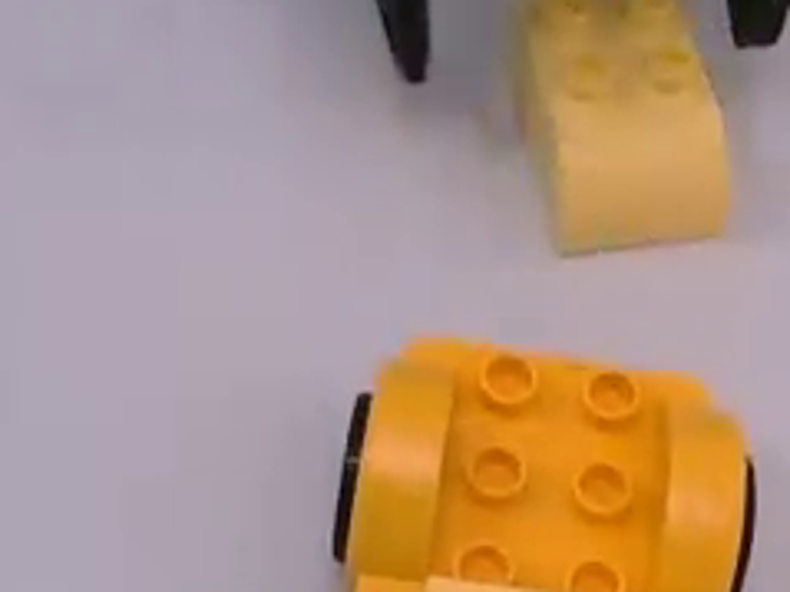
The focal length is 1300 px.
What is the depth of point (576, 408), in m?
0.202
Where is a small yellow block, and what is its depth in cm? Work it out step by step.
Location: (613, 90)
Endpoints: (523, 123), (717, 99)
Apparent size = √((717 - 523)² + (123 - 99)²) = 195 px
Actual size ≈ 3.6 cm
Depth = focal length · actual size / apparent size = 1300 · 3.6 / 195 = 24.0 cm
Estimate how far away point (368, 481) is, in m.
0.183
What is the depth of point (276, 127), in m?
0.249
